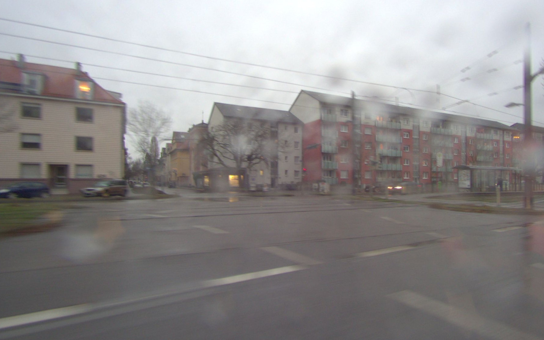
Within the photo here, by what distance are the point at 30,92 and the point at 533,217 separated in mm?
16504

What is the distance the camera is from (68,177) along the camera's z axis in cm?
3299

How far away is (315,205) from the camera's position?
14.3 m

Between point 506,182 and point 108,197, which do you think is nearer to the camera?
point 108,197

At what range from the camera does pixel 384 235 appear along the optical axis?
7490 mm

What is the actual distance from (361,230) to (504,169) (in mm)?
35517

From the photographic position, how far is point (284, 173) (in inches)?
2119

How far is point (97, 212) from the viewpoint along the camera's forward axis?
11.3 metres

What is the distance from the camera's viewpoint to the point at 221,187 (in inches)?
1937

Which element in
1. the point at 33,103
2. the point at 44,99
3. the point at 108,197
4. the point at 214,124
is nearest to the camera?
the point at 33,103

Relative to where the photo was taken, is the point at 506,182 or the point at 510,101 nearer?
the point at 510,101

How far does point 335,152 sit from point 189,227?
153 feet

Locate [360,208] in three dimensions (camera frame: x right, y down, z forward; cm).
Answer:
(389, 165, 1302)

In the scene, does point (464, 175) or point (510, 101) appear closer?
point (510, 101)

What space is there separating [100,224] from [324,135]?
4668 cm

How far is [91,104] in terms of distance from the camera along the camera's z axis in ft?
112

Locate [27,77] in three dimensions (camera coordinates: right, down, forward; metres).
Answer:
(-6.12, -2.22, 7.74)

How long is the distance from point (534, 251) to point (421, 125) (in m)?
63.0

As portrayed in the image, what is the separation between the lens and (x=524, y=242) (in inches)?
265

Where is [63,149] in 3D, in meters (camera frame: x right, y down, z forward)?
(-22.32, -2.10, 32.89)

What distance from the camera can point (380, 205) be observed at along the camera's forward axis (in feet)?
47.8

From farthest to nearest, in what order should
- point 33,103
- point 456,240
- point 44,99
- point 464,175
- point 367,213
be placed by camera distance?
1. point 44,99
2. point 464,175
3. point 367,213
4. point 33,103
5. point 456,240

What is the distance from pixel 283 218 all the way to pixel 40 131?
110 feet
